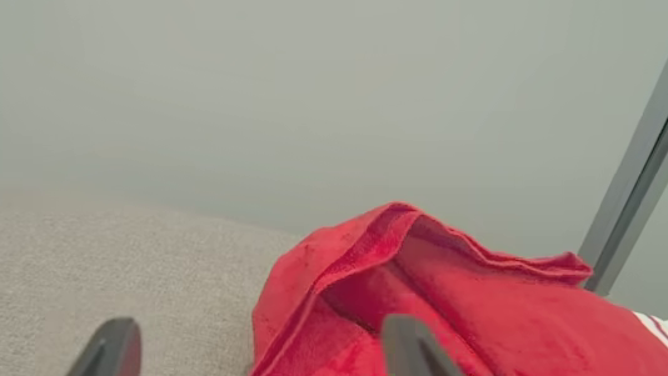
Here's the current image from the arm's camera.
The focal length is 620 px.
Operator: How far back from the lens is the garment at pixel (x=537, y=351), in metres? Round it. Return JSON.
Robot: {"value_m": 0.30}
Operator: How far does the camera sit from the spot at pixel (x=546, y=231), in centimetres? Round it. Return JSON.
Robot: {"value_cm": 78}
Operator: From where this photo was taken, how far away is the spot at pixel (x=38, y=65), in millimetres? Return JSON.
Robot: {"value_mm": 717}
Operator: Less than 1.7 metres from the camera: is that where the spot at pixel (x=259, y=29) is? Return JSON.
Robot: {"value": true}
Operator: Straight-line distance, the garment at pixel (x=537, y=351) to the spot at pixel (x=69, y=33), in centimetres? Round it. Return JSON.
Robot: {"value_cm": 62}
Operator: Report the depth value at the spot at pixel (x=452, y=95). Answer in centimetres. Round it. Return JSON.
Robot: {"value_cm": 73}
